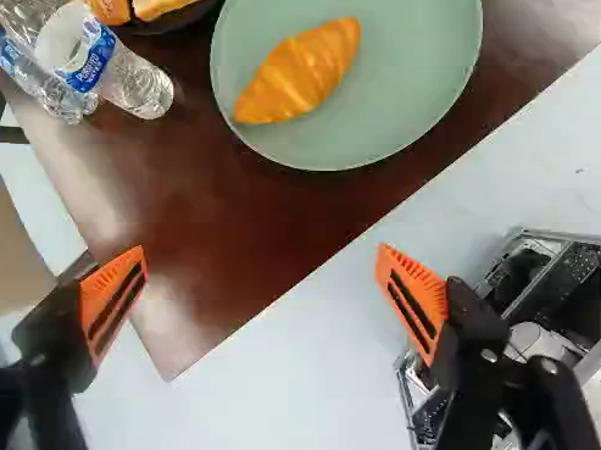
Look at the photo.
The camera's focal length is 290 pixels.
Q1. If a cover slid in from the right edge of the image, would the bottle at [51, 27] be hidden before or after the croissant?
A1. after

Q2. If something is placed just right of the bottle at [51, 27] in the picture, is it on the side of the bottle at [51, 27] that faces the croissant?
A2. yes

